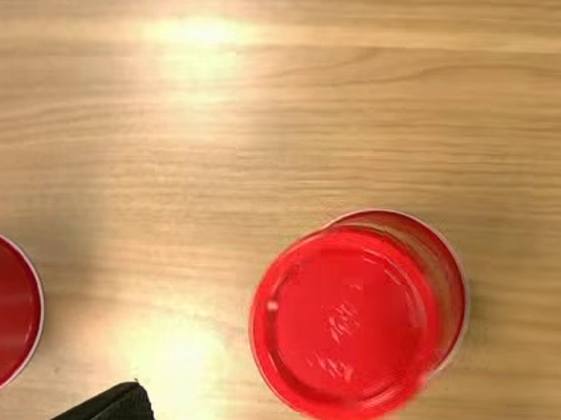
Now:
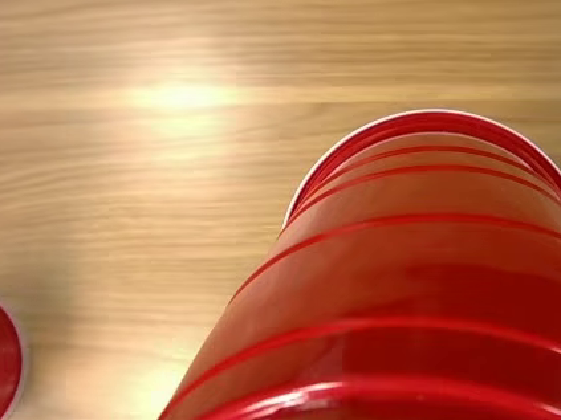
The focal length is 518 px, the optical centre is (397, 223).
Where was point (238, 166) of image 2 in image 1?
[276, 113]
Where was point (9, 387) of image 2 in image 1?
[28, 335]
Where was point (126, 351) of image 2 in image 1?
[150, 306]
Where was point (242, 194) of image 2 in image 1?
[279, 143]
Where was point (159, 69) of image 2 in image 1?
[193, 0]
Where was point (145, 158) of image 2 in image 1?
[174, 99]
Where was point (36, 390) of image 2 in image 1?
[54, 341]
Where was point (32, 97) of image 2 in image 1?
[53, 25]
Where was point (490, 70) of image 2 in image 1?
[560, 21]
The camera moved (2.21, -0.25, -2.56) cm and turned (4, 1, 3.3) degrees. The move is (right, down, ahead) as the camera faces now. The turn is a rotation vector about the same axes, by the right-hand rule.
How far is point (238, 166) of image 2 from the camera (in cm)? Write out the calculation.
In image 1: (276, 113)
Lens distortion: small
With the camera's turn undone = (276, 113) rotated by (-4, -1, -3.3) degrees = (263, 157)
Parallax in x = 263 - 238 = 25 px
Pixels from centre = 263 - 397 = -134 px
Depth = (focal length × move right - pixels from centre × move ahead) / parallax = (518 × 2.21 - (-134) × (-2.56)) / 25 = (1144.78 - 343.04) / 25 = 801.74 / 25 = 32.1 cm
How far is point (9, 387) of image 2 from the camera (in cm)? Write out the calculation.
In image 1: (28, 335)
Lens distortion: too large to triangulate
Depth ≈ 29.5 cm
